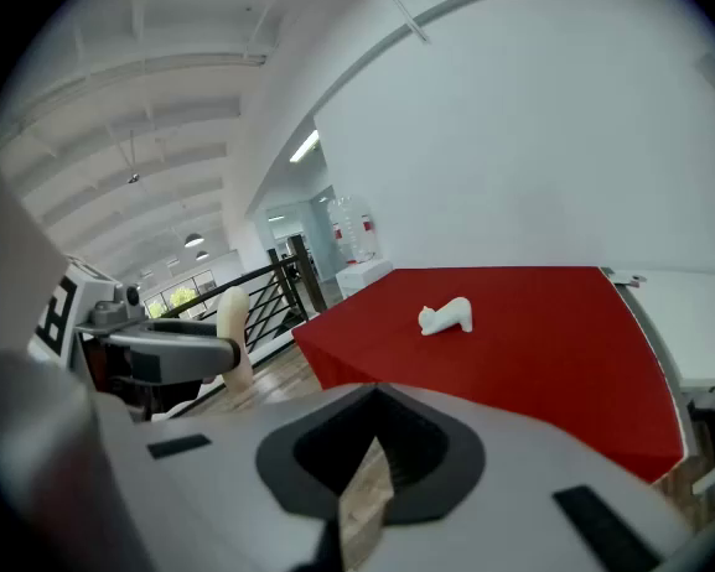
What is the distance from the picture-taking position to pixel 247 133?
2316 millimetres

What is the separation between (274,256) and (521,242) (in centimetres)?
383.9

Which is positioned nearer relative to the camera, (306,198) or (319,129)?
(319,129)

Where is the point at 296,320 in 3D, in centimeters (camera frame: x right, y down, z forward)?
(-117.6, 65.3, 351.8)

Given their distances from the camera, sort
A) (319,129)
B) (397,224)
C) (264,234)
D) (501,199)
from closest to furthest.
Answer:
(501,199)
(397,224)
(319,129)
(264,234)

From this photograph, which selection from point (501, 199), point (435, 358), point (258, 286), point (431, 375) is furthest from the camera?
point (258, 286)

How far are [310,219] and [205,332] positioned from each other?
19.032 feet

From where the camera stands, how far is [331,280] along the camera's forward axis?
558.0 centimetres

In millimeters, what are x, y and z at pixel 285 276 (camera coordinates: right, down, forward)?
(-1280, -168, 3244)

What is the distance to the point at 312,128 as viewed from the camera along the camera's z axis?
1576 mm

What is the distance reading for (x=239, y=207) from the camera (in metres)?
3.878

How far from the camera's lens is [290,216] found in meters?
5.098

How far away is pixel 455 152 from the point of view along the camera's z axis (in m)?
0.743

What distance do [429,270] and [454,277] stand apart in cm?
22.4

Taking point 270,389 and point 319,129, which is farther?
point 270,389

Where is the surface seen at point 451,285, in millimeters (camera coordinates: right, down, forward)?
(422, -4, 781)

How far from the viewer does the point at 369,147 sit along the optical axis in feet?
3.531

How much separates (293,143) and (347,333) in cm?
213.0

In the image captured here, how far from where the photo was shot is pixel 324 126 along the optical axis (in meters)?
1.268

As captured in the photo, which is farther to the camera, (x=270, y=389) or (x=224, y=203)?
(x=224, y=203)

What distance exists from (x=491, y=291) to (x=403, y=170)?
833 millimetres

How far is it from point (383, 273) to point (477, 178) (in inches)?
31.40

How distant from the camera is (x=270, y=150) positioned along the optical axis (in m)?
1.931
